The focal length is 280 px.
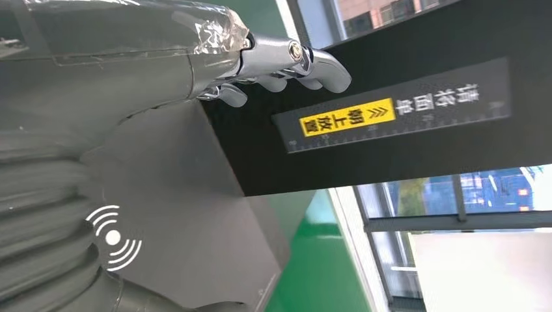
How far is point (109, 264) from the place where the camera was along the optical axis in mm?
219
